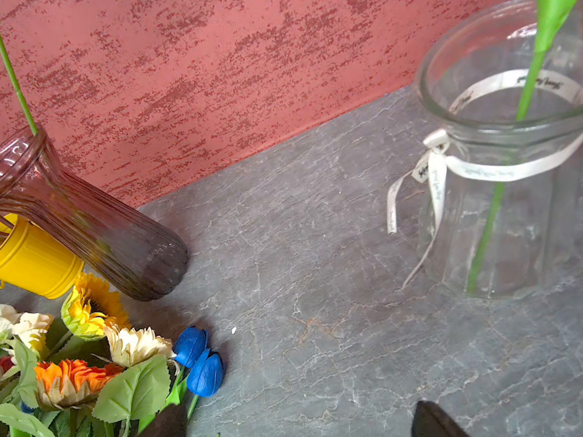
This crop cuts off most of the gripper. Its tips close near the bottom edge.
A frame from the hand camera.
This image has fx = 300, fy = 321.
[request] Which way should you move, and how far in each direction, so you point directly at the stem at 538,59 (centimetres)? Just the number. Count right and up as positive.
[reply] (+12.8, +10.3)
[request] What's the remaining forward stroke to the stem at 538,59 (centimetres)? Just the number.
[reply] 12.2
